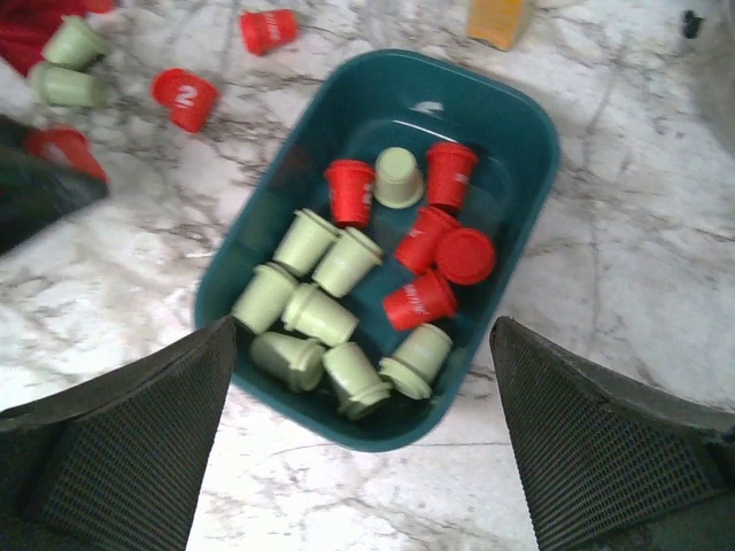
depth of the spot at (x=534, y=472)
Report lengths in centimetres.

Roughly 11.1 centimetres.

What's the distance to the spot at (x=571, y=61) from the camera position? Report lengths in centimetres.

Depth: 36.9 centimetres.

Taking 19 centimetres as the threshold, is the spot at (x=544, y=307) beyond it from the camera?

Yes.

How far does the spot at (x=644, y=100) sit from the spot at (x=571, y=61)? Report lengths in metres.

Approximately 0.066 metres.

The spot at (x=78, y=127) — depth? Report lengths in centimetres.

Maybe 38.9 centimetres.

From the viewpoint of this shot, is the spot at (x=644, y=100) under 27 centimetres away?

No.

